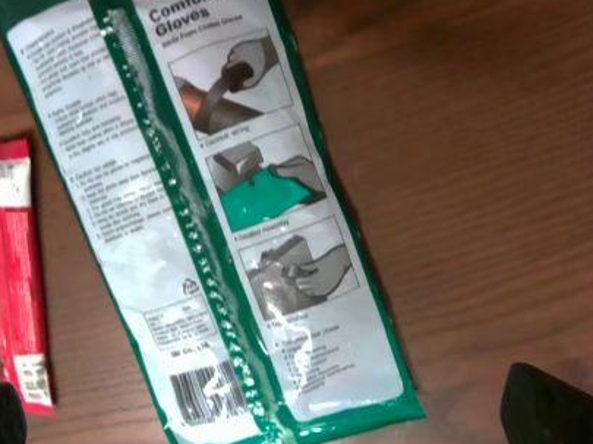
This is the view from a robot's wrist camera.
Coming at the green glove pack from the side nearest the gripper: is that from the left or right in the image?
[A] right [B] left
[A]
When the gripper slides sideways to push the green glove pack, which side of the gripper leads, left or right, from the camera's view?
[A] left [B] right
[A]
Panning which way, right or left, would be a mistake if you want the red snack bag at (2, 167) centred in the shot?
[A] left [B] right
[B]
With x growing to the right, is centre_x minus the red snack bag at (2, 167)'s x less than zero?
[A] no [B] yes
[A]
